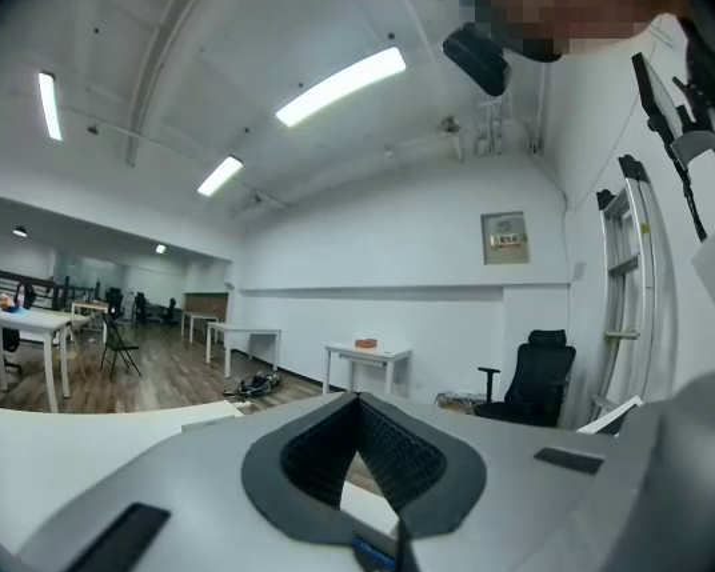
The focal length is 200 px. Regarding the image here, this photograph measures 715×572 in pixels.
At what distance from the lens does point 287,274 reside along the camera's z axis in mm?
3275

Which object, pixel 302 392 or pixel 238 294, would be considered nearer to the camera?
pixel 302 392

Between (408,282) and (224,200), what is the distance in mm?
4013

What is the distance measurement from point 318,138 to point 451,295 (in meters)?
2.502

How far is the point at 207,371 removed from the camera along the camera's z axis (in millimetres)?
2476

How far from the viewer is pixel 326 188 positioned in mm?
3047

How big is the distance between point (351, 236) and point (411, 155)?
4.259 ft

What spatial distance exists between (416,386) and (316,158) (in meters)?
3.236

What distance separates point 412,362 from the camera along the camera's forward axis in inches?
83.25

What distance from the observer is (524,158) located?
1.680 meters

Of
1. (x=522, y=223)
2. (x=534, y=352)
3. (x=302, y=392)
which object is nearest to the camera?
(x=534, y=352)

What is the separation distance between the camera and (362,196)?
2714 mm

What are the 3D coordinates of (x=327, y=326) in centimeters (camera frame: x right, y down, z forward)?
(-42.3, 56.4, 279.3)

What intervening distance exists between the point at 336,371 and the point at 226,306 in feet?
11.538

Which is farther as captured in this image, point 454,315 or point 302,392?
point 302,392

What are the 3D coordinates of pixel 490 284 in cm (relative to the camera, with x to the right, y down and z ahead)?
(129.1, -2.2, 177.1)

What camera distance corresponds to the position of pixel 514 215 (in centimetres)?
171.5

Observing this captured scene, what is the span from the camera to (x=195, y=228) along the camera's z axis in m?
3.374

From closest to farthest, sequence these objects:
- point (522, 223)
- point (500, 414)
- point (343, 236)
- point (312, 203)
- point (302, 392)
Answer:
point (500, 414)
point (522, 223)
point (302, 392)
point (343, 236)
point (312, 203)

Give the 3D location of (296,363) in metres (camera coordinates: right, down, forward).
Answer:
(-0.958, 1.219, 2.983)

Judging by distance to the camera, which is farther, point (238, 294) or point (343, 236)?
point (238, 294)

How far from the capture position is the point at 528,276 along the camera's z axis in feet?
5.172

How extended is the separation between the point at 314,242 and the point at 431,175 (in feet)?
6.209
